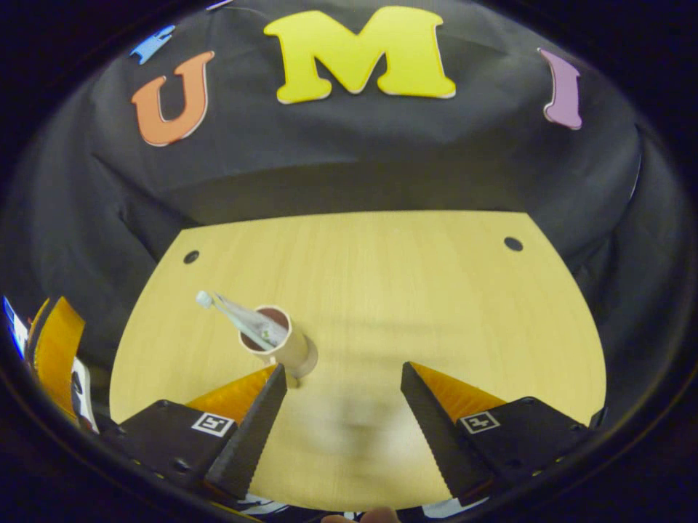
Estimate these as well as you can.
<question>Is the surface at [436, 395] more than 4 centimeters from where the picture was taken? Return a boolean.</question>
<answer>True</answer>
<question>Is the cup located at [286, 346] more than 20 centimeters from where the picture was taken? Return a boolean.</question>
<answer>True</answer>
<question>Is the surface at [187, 288] more than 20 centimeters from where the picture was taken? Return a boolean.</question>
<answer>True</answer>
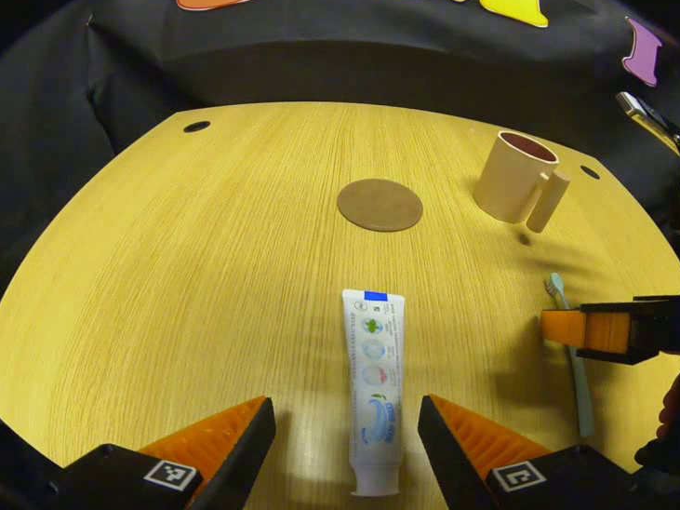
<question>Is the toothbrush located at [579, 391] more than 30 centimeters from where the picture was taken? Return a boolean.</question>
<answer>False</answer>
<question>Is the wooden table located at [180, 298] more than 10 centimeters from where the picture was taken? Return a boolean.</question>
<answer>True</answer>
<question>Is the coaster located at [380, 205] more than 70 centimeters from where the picture was taken? Return a boolean.</question>
<answer>False</answer>
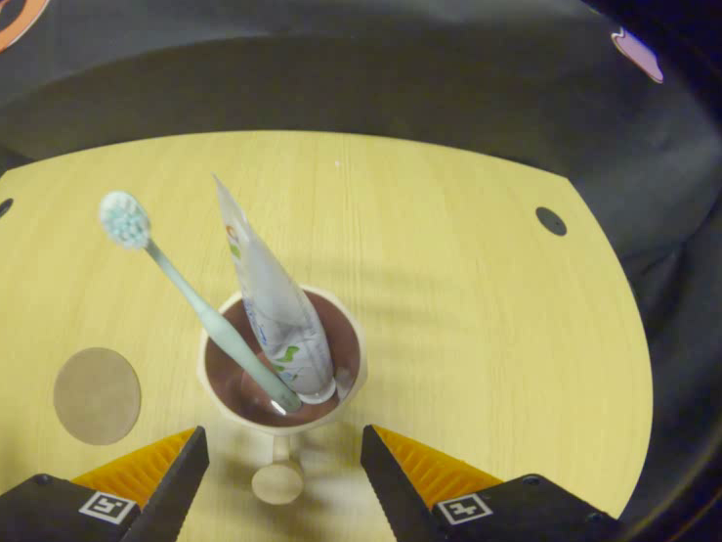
<question>Is the round coaster located at [98, 394] more than 40 centimeters from where the picture was taken? Return a boolean.</question>
<answer>False</answer>
<question>Is the cup located at [347, 397] more than 20 centimeters from where the picture was taken? Return a boolean.</question>
<answer>False</answer>
<question>Is the surface at [393, 445] more than 6 centimeters from where the picture was taken? Return a boolean.</question>
<answer>True</answer>
